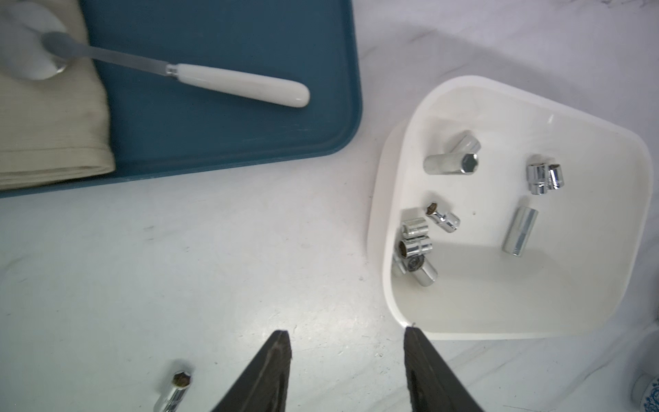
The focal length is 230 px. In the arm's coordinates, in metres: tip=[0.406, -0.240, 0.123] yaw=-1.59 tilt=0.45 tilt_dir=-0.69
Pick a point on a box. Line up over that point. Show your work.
Box: pixel (588, 213)
Going straight down, the gripper lands at: (302, 254)
Offset right in the picture ≈ 0.280 m
Offset up in the picture ≈ 0.024 m
Picture right, in the arm's axes = (cos(yaw), sin(yaw)) = (cos(-1.59), sin(-1.59)) = (-0.019, -1.000)
Picture up, in the arm's axes = (-sin(yaw), cos(yaw)) = (1.000, -0.019)
Move = offset right × picture right + offset up × picture up = 0.280 × (-0.019, -1.000) + 0.024 × (1.000, -0.019) = (0.019, -0.280) m
Target = tip + move = (0.406, -0.240) + (0.019, -0.280) = (0.425, -0.520) m
Length of the move = √(0.019² + (-0.280)²) = 0.281 m
Already lined up (within 0.02 m)? 0.281 ≥ 0.02, so no
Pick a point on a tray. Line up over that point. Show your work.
Tray: pixel (232, 135)
Going straight down, the gripper lands at: (302, 254)
Offset right in the picture ≈ -0.049 m
Offset up in the picture ≈ 0.088 m
Picture right, in the arm's axes = (cos(yaw), sin(yaw)) = (cos(-1.59), sin(-1.59)) = (-0.019, -1.000)
Picture up, in the arm's axes = (-sin(yaw), cos(yaw)) = (1.000, -0.019)
Move = offset right × picture right + offset up × picture up = -0.049 × (-0.019, -1.000) + 0.088 × (1.000, -0.019) = (0.089, 0.047) m
Target = tip + move = (0.406, -0.240) + (0.089, 0.047) = (0.495, -0.193) m
Length of the move = √(0.089² + 0.047²) = 0.101 m
Already lined up (within 0.02 m)? 0.101 ≥ 0.02, so no
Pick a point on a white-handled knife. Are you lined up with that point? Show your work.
White-handled knife: pixel (243, 84)
Going straight down, the gripper lands at: (302, 254)
Offset right in the picture ≈ -0.039 m
Offset up in the picture ≈ 0.117 m
Picture right, in the arm's axes = (cos(yaw), sin(yaw)) = (cos(-1.59), sin(-1.59)) = (-0.019, -1.000)
Picture up, in the arm's axes = (-sin(yaw), cos(yaw)) = (1.000, -0.019)
Move = offset right × picture right + offset up × picture up = -0.039 × (-0.019, -1.000) + 0.117 × (1.000, -0.019) = (0.118, 0.037) m
Target = tip + move = (0.406, -0.240) + (0.118, 0.037) = (0.524, -0.203) m
Length of the move = √(0.118² + 0.037²) = 0.124 m
Lined up (within 0.02 m)? 0.124 ≥ 0.02, so no
